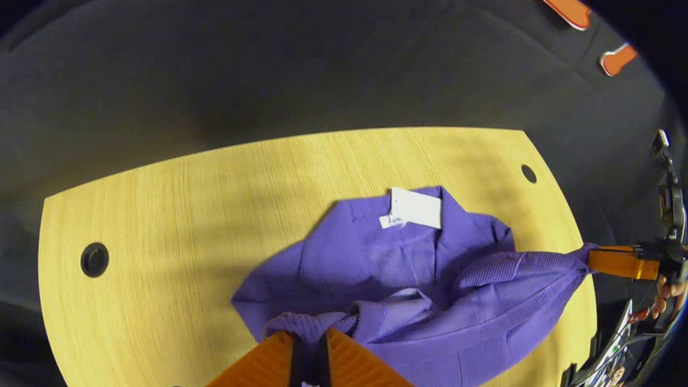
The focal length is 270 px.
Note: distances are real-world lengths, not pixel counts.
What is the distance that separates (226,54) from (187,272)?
11.44 inches

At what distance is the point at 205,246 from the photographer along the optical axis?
29.8cm

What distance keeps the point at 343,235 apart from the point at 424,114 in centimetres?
29.5

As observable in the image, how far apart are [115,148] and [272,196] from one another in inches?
9.66

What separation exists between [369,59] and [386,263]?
288 millimetres

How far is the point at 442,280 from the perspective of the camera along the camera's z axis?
1.124ft

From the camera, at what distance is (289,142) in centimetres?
41.4

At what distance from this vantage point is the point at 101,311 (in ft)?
0.659

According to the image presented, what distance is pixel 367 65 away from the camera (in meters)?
0.262

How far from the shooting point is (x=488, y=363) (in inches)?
9.96

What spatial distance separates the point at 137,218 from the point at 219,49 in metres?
0.292

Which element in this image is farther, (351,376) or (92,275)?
(92,275)

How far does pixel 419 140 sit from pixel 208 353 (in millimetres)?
530

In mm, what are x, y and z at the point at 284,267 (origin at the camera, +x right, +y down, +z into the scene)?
(-74, 105, 305)

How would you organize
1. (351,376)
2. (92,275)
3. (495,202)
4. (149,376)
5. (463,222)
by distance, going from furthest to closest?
1. (495,202)
2. (463,222)
3. (92,275)
4. (149,376)
5. (351,376)

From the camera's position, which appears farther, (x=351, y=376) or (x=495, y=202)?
(x=495, y=202)

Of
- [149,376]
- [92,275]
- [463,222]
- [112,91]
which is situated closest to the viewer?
[112,91]

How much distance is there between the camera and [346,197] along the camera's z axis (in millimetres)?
386

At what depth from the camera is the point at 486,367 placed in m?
0.250

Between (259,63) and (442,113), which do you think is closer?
(259,63)

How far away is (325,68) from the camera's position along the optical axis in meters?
0.252

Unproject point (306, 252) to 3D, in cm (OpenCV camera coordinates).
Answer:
(-4.8, 8.5, 32.1)

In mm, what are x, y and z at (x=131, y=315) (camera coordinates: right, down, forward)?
(-274, 172, 217)
